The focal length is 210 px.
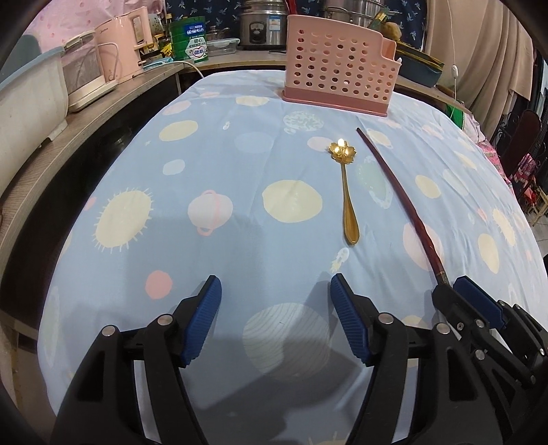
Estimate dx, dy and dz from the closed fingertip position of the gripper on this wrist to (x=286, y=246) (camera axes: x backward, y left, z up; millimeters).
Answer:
(-8, -8, 19)

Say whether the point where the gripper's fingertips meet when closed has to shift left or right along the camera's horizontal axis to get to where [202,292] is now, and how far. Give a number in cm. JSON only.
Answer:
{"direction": "left", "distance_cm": 3.6}

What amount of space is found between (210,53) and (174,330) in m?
0.897

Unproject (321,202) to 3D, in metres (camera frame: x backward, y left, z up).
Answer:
(-0.162, -0.037, 0.015)

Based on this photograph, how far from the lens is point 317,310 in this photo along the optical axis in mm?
113

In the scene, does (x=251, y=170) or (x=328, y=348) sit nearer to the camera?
(x=328, y=348)

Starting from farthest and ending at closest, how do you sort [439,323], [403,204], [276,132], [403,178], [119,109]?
[119,109] > [276,132] > [403,178] > [403,204] > [439,323]

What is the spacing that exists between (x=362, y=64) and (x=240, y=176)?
0.258 meters

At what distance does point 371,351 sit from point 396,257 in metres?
0.093

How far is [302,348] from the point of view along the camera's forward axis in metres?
0.100

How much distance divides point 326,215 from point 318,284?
0.055m

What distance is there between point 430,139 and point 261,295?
350mm

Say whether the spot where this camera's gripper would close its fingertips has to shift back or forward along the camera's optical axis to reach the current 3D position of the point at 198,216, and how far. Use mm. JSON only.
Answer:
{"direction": "forward", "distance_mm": 19}

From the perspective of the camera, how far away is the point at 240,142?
0.686 ft

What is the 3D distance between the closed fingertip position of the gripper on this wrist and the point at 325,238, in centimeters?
4.4

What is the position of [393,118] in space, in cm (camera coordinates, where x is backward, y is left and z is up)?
(-28.8, -20.2, 17.7)

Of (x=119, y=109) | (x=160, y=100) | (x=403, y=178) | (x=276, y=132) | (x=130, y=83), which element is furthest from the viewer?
(x=160, y=100)

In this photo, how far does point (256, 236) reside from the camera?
142 mm

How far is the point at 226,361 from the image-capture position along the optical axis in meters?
0.093

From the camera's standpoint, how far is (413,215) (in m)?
0.157

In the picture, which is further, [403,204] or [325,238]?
[403,204]

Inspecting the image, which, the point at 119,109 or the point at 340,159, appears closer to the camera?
the point at 340,159

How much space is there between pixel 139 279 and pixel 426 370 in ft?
0.541

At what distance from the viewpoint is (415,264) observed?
0.130 meters

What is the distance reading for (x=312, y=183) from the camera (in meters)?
0.175

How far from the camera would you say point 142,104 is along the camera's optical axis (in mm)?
432

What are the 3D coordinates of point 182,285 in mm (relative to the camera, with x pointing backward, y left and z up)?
(-118, 57, -39)
